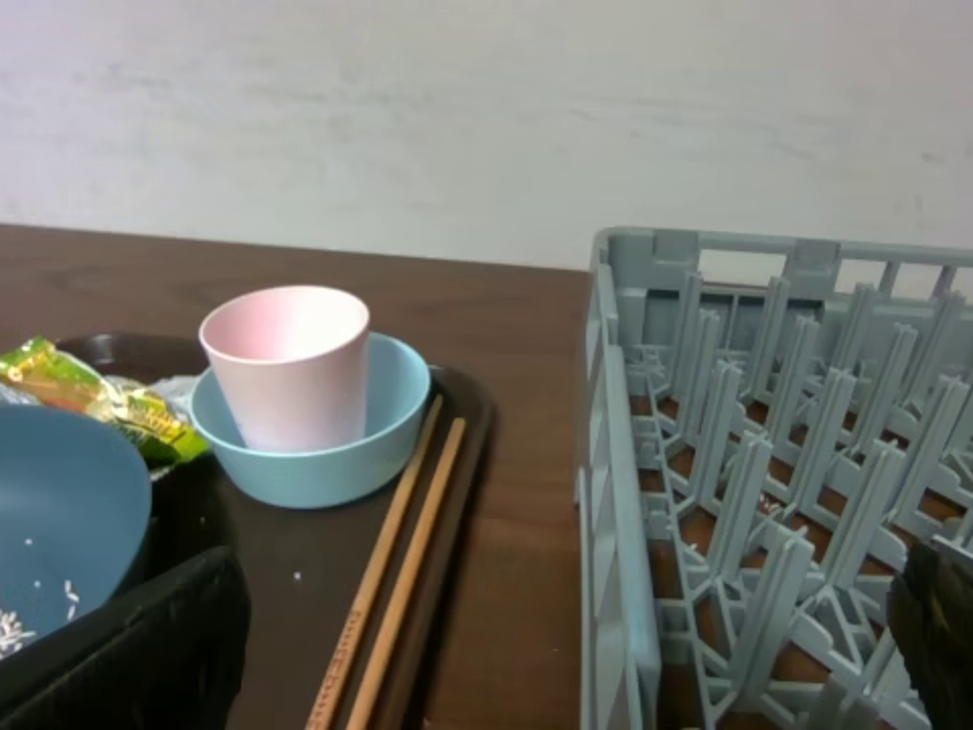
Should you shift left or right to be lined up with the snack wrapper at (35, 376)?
left
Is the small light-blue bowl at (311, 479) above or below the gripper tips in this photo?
above
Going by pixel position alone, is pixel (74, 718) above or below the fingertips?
below
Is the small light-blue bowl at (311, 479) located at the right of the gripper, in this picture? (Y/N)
N
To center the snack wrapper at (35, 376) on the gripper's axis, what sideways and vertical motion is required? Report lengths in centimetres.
left 27.2 centimetres; down 7.5 centimetres
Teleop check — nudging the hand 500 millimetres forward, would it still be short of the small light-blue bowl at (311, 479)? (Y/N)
N
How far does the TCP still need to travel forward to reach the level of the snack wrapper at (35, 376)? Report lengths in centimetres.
22.9 centimetres
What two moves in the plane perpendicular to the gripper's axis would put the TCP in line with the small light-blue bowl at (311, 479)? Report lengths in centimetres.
left 11.9 centimetres; down 10.9 centimetres
